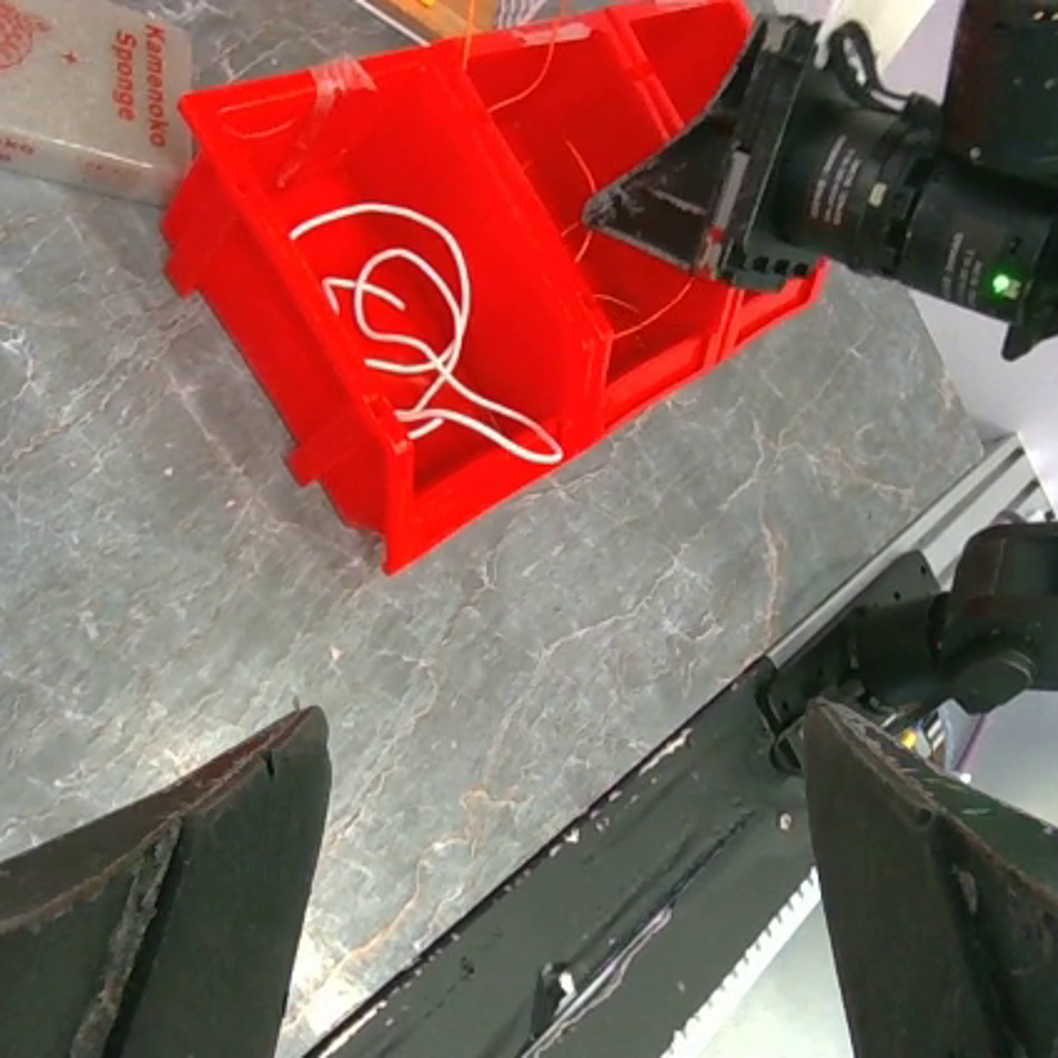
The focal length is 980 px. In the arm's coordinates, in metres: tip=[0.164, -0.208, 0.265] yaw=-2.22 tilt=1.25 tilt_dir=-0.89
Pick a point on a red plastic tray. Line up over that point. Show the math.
Red plastic tray: at (492, 135)
Spot straight below the gripper: (152, 829)
Offset right in the image ≈ 0.083 m
Offset up in the image ≈ 0.284 m
Image right, in the arm's axes = (cos(yaw), sin(yaw)) = (cos(-2.22), sin(-2.22)) = (-0.605, -0.797)
Image up, in the arm's axes = (-sin(yaw), cos(yaw)) = (0.797, -0.605)
Move = offset right × image right + offset up × image up = 0.083 × (-0.605, -0.797) + 0.284 × (0.797, -0.605) = (0.176, -0.238) m
New position = tip + move = (0.164, -0.208) + (0.176, -0.238) = (0.340, -0.446) m
Distance to move = √(0.176² + (-0.238)²) = 0.296 m
Lined up to begin with (within 0.02 m)? 0.296 ≥ 0.02, so no
